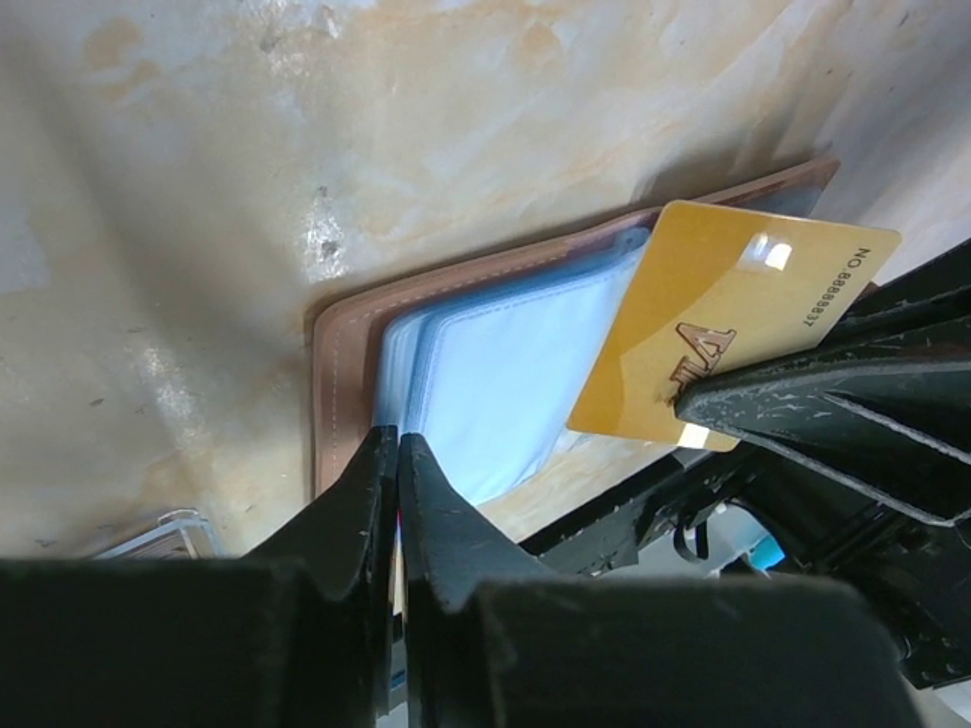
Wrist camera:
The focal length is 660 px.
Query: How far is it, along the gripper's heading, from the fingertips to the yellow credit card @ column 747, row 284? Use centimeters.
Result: 3.7
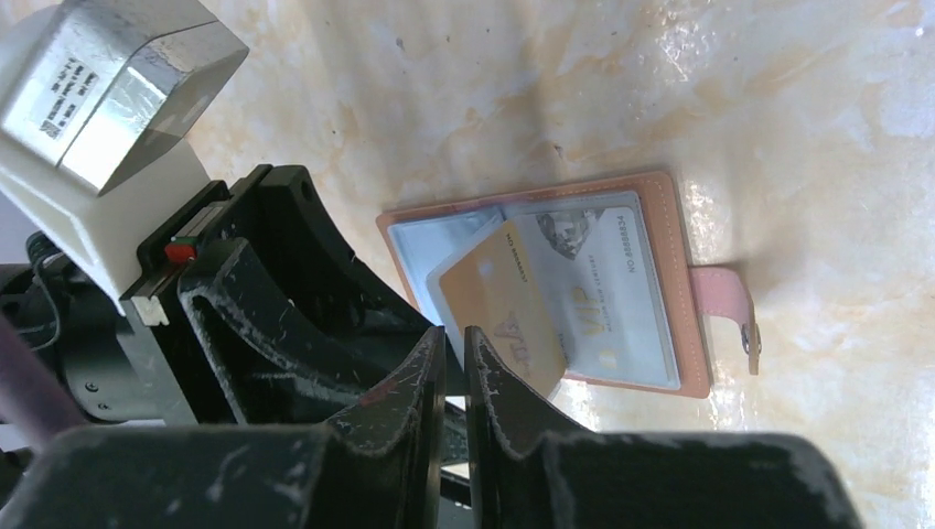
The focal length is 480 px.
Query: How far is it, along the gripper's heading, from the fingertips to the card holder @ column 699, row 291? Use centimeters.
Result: 3.3
